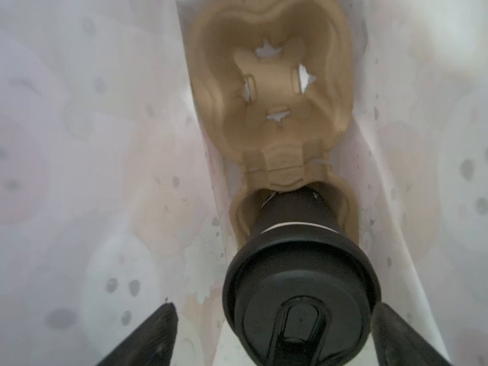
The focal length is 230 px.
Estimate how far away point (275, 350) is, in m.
0.13
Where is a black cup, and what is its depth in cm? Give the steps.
Location: (302, 293)
Edge pixels: (237, 334), (355, 244)
Apparent span = √((355 − 237)² + (334 − 244)²) = 148 px
Real span ≈ 7.9 cm
Distance = focal length × real span ÷ apparent span = 230 × 7.9 ÷ 148 = 12.3 cm
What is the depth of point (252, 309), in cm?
12.3
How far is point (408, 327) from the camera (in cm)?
8.3
